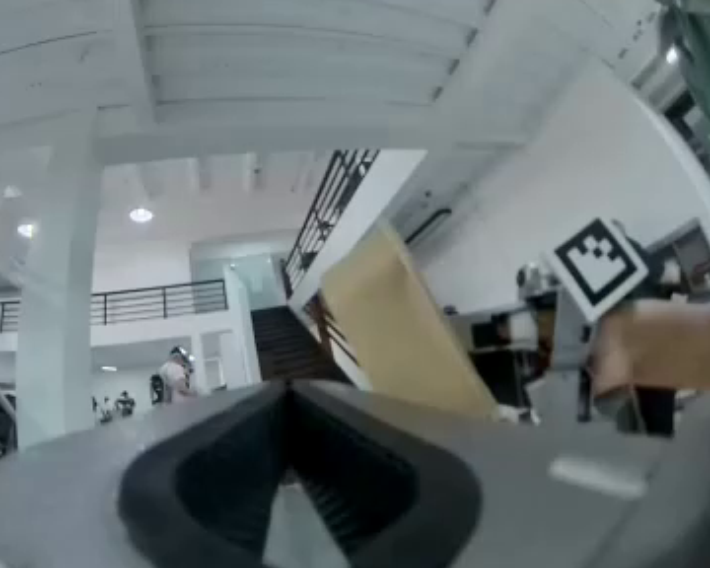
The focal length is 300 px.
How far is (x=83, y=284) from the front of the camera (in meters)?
0.994

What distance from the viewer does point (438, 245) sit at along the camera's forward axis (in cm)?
447.2

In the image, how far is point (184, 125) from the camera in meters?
1.327

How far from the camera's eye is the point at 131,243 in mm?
5688

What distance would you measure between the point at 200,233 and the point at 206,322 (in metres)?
2.281

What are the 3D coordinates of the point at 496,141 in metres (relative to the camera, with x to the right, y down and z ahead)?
(1.354, -1.253, 2.561)

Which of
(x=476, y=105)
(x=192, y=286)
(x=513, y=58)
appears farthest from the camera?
(x=192, y=286)

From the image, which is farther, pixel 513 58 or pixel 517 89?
pixel 517 89

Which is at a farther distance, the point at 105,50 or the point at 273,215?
the point at 273,215

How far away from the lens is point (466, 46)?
67.31 inches

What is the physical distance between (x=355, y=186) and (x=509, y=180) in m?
1.863

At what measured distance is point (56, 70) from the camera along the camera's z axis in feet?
2.611

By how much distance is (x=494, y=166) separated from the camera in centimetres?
334.4

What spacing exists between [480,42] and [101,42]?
2.332 meters

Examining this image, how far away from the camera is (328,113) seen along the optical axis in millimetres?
1745

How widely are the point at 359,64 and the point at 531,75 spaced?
164.7 centimetres

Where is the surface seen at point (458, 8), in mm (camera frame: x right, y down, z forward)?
(752, -1622, 1407)
